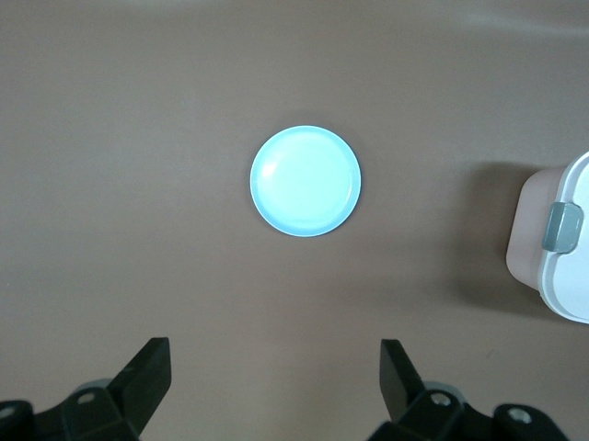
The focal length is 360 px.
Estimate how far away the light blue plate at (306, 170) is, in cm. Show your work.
Real size ≈ 18.5 cm
Edges: (305, 126), (305, 236)
Size in the image = 236 − 126 = 110 px
Depth = focal length × real size ÷ size in the image = 360 × 18.5 ÷ 110 = 60.5 cm
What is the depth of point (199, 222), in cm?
63.0
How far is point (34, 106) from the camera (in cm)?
62.0
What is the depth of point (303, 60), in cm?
59.9
